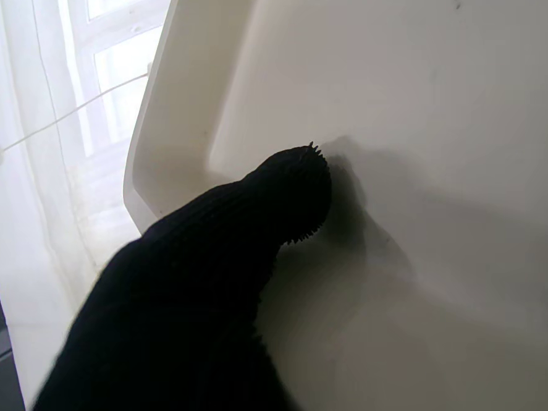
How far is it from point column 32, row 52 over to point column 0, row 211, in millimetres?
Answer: Close to 284 millimetres.
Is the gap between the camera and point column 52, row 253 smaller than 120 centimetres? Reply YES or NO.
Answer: YES
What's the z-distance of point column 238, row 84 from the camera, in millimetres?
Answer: Roughly 168 millimetres.
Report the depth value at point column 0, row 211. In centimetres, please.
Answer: It's 63.1 centimetres away.
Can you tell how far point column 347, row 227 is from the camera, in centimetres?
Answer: About 11.0 centimetres from the camera.
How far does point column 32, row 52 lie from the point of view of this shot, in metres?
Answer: Roughly 0.546 metres from the viewpoint.
